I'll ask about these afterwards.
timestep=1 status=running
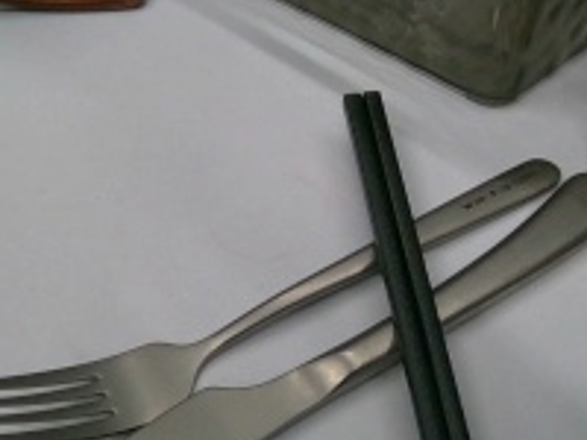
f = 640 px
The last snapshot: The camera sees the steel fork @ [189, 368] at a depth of 7 in.
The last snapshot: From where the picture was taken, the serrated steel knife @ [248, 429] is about 6 in away.
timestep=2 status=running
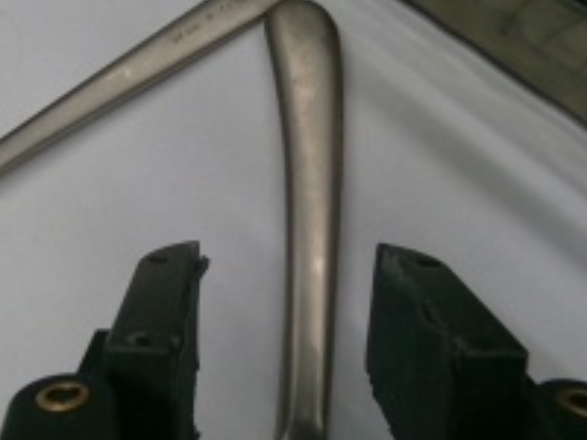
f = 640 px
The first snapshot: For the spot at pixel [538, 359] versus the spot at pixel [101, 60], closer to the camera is the spot at pixel [538, 359].
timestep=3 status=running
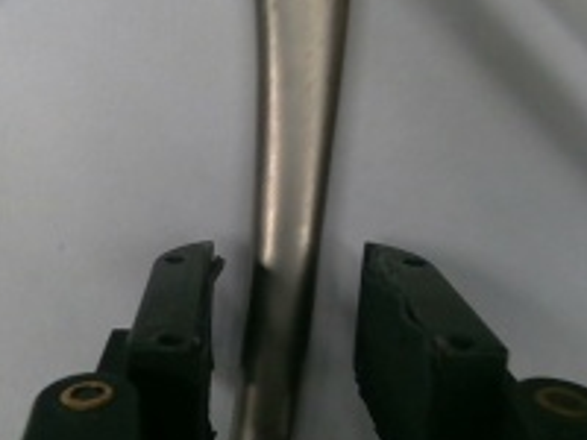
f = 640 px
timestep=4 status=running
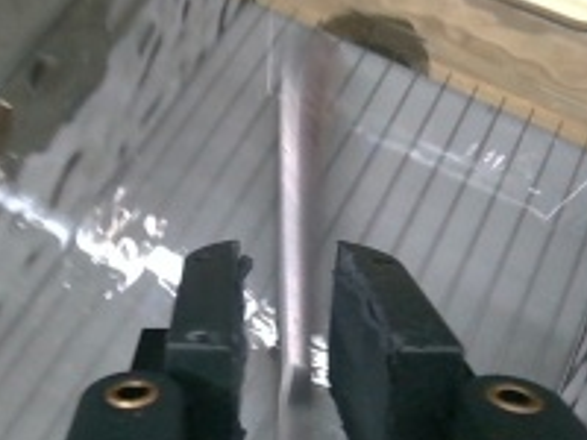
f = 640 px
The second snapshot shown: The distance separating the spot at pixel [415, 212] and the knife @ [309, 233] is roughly 1 in.
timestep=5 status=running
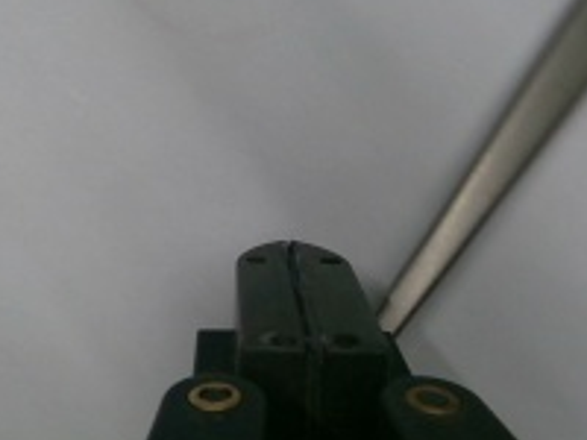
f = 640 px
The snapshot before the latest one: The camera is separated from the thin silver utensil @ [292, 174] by 8 in.
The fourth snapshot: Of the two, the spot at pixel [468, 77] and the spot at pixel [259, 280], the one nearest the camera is the spot at pixel [259, 280].
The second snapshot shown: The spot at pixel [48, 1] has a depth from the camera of 7 in.
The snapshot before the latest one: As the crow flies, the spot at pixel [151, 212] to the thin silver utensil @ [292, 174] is 2 in.
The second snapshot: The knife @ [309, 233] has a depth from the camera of 6 in.
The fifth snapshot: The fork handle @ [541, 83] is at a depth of 5 in.
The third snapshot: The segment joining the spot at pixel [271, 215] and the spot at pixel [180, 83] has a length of 1 in.
